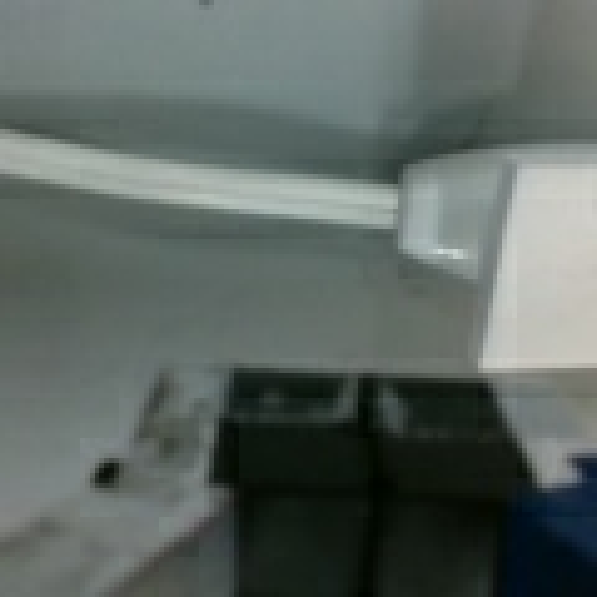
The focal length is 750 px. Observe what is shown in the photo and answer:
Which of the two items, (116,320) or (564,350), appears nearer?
(564,350)

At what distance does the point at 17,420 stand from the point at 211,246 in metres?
0.053

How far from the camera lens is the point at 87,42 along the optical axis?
4.56 inches

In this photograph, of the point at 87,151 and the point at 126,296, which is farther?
the point at 126,296

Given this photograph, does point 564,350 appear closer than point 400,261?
Yes

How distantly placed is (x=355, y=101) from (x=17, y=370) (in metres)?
0.080

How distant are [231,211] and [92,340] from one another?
3.7 cm

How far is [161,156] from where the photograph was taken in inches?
4.81

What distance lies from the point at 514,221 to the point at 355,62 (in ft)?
0.123

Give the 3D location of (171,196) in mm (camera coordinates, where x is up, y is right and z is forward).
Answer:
(19, -23, 114)

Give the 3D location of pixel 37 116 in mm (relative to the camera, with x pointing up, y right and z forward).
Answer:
(32, -45, 120)

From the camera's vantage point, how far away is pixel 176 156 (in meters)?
0.122

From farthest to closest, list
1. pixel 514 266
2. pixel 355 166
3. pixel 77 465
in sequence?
pixel 77 465
pixel 355 166
pixel 514 266

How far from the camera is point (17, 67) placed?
0.385 feet

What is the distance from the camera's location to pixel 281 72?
0.381 ft

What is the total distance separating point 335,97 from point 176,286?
0.143ft

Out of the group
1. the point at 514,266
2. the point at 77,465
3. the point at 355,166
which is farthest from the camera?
the point at 77,465

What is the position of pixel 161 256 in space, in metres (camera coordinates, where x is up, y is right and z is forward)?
(0.012, -0.028, 0.132)

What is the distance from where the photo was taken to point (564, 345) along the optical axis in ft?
0.353

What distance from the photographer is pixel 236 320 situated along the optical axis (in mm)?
137

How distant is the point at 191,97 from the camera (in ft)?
0.387

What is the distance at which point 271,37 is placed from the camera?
114 mm
